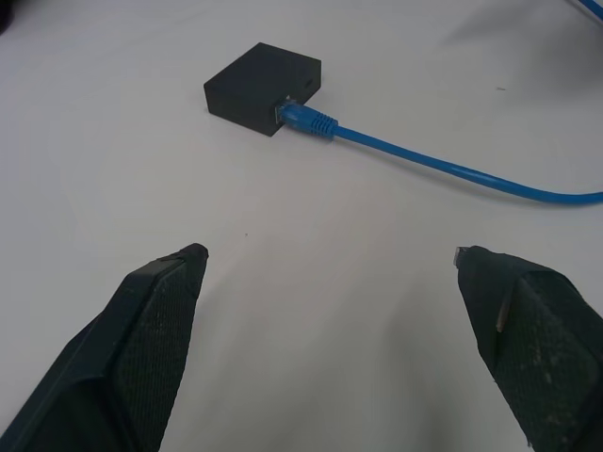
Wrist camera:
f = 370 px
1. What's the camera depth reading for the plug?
194 millimeters
